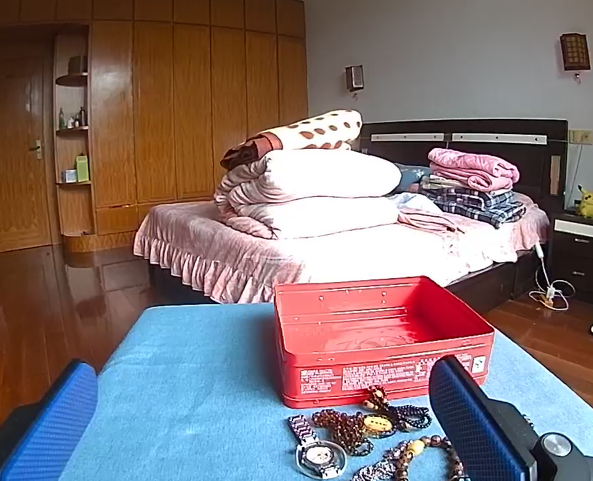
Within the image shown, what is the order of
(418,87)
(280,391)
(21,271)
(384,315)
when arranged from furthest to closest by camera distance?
(418,87)
(21,271)
(384,315)
(280,391)

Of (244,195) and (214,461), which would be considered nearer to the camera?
(214,461)

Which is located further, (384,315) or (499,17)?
(499,17)

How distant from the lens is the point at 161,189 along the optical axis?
11.465ft

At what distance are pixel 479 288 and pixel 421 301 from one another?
129.3 cm

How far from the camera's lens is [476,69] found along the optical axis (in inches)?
103.33

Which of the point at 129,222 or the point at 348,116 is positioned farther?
the point at 129,222

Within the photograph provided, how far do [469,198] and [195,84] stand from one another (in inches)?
105.33

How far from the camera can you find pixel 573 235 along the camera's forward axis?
1.89 m

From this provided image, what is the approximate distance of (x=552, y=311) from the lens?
1.81m

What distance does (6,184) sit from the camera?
3090 mm

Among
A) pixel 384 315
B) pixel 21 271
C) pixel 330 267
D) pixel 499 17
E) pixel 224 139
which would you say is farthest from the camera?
pixel 224 139

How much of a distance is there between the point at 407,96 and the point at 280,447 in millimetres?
3299

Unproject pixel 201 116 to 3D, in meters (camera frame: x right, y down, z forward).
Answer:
(-0.862, -1.145, 3.581)

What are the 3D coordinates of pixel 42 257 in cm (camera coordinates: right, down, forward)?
(-220.1, 14.5, 307.9)

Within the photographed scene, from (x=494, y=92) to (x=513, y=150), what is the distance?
0.45 metres

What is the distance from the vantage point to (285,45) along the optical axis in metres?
3.95

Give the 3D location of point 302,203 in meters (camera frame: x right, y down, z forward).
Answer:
(0.021, -0.129, 1.448)

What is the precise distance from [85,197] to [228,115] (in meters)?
1.53

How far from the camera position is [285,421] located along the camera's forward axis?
381mm

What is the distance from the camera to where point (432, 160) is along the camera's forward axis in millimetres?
2077

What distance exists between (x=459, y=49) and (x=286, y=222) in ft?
7.49

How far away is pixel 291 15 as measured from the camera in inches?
154.28
